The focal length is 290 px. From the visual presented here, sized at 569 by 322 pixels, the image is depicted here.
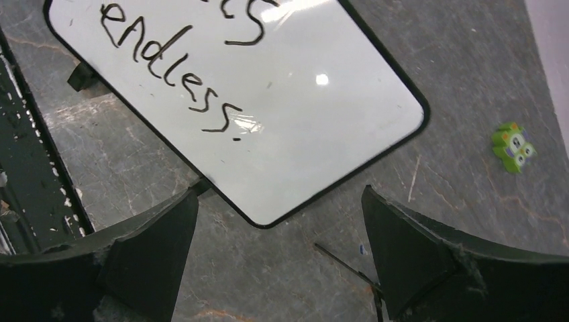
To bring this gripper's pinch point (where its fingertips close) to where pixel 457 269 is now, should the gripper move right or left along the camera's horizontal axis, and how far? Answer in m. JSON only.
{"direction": "right", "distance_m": 0.043}

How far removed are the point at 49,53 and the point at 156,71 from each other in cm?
12.6

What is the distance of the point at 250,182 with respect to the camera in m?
0.293

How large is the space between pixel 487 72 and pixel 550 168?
0.669 feet

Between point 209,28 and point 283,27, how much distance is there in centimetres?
6.1

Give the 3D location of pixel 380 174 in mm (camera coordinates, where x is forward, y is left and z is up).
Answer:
(393, -132, -16)

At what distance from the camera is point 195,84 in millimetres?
258

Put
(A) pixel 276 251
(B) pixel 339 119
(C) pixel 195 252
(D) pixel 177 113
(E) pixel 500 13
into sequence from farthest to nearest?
1. (E) pixel 500 13
2. (A) pixel 276 251
3. (C) pixel 195 252
4. (D) pixel 177 113
5. (B) pixel 339 119

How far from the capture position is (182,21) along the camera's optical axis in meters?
0.234

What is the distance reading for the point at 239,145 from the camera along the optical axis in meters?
0.276

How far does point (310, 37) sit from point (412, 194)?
0.288 metres

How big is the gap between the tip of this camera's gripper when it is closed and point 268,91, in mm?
122

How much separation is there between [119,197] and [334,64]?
0.255 m

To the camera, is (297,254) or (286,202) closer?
(286,202)

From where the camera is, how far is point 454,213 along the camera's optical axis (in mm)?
429

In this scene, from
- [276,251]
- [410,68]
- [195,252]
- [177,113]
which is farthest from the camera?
[410,68]

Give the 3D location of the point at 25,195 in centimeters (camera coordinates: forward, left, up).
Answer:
(28.2, 25.3, -3.3)

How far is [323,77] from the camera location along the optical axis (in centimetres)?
22.7

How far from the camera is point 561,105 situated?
0.496 m

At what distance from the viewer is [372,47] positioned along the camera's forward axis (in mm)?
208

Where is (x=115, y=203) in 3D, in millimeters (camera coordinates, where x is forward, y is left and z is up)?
(304, 177, -44)

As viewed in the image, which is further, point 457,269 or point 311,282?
point 311,282

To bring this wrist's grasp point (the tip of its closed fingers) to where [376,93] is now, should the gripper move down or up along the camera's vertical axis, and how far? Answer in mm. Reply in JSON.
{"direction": "up", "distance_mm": 69}

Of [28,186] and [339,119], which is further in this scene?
[28,186]

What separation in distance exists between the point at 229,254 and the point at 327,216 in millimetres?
130

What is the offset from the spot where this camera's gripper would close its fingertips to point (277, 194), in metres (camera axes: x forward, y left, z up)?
(0.142, 0.004, -0.016)

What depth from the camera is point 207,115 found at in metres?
0.269
